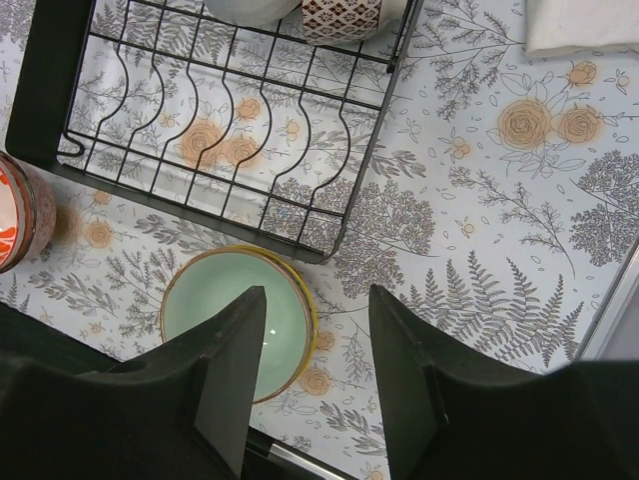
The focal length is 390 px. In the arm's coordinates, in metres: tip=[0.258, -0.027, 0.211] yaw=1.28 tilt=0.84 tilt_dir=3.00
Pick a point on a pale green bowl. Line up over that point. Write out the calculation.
Pale green bowl: pixel (221, 274)
Spot straight below the gripper: (357, 255)
Error right in the image ≈ -0.103 m
Error up in the image ≈ -0.012 m
Image right, in the arm's axes = (cos(yaw), sin(yaw)) = (cos(1.28), sin(1.28)) = (0.287, 0.958)
Image up, in the arm's axes = (-sin(yaw), cos(yaw)) = (-0.958, 0.287)
Move = error right × image right + error up × image up = -0.103 × (0.287, 0.958) + (-0.012) × (-0.958, 0.287) = (-0.018, -0.102) m
New position = tip + move = (0.258, -0.027) + (-0.018, -0.102) = (0.240, -0.129) m
Distance to move = √((-0.018)² + (-0.102)²) = 0.104 m
Lined up before the move (within 0.02 m)? 0.104 ≥ 0.02, so no
